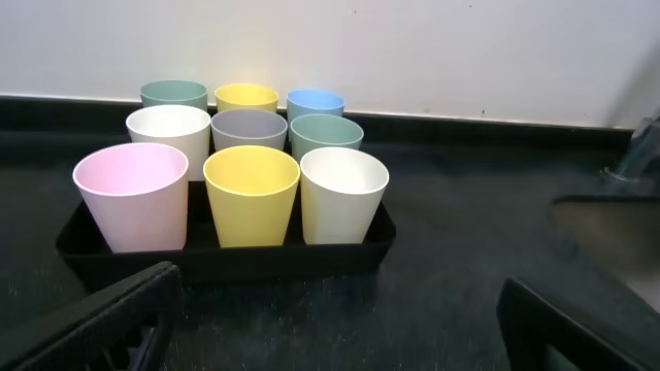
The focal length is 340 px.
Query: Suppose the robot picks up the pink cup at (129, 176), then the yellow cup at (251, 171). Which way does its hand move between the picks, right or left?
Result: right
Query: Trimming a strip off just one side edge, which side, left or right, would you crop to cut out the pink cup at (129, 176) but keep the white cup at (344, 179)?
Result: left
Query: Suppose someone pokes the black tray at (209, 263) so it slides right in the picture; does it go toward the centre or away from the centre of the frame?
Result: toward the centre
